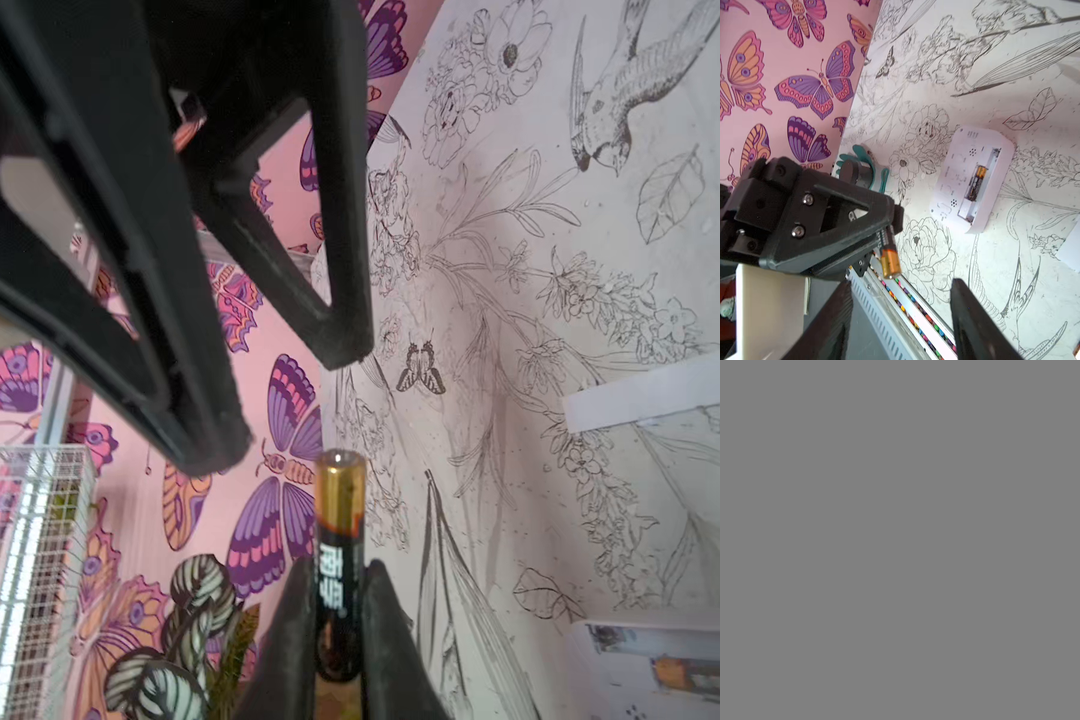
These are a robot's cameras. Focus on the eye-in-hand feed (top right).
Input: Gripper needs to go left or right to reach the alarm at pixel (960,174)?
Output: Right for the alarm at pixel (960,174).
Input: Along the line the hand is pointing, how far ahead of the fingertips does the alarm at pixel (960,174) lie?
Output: Roughly 19.5 centimetres.
